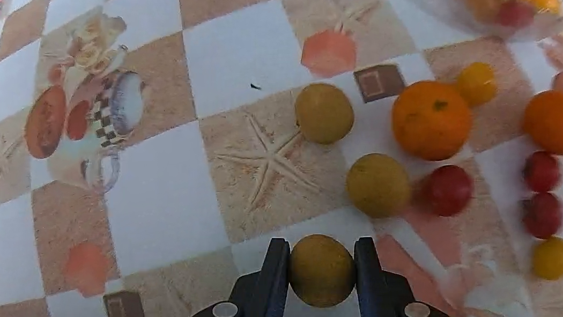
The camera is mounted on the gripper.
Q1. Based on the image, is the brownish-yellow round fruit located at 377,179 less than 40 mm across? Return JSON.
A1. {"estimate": true}

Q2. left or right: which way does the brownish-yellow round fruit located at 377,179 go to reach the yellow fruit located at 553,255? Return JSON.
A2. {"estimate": "right"}

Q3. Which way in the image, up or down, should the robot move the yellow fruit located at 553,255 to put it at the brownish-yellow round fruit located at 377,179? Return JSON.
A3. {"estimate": "up"}

